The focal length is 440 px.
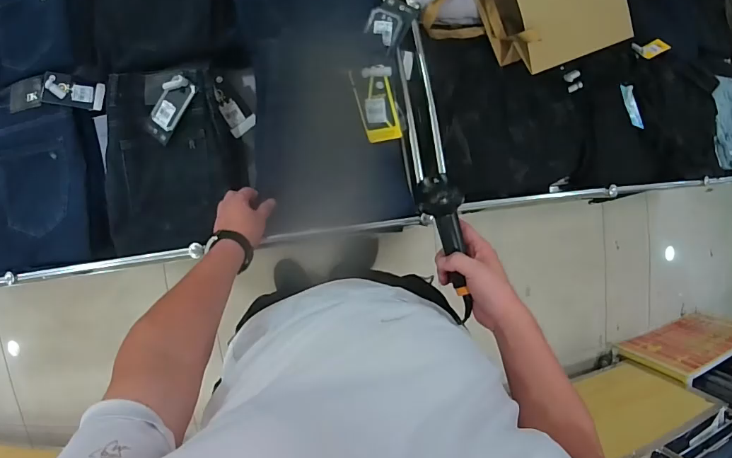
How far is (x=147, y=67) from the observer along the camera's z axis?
65.4 centimetres

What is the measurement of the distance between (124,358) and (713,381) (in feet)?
6.076

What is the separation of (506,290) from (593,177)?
0.491m

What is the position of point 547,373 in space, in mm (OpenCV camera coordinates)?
(214, 163, 454)

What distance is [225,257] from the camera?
53.9 centimetres

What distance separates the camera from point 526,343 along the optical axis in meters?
0.478

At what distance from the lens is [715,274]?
207.8 centimetres

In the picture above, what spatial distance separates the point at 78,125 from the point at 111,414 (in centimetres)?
57.8

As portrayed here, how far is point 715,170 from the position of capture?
895 millimetres

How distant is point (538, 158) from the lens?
2.584ft

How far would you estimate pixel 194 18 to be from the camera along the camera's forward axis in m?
0.657

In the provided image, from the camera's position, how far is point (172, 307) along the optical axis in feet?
1.361

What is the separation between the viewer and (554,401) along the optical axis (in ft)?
1.414

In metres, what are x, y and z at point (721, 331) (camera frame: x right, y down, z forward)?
(1.692, 0.445, 1.492)

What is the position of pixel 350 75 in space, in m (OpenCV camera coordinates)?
(-0.020, -0.238, 0.650)
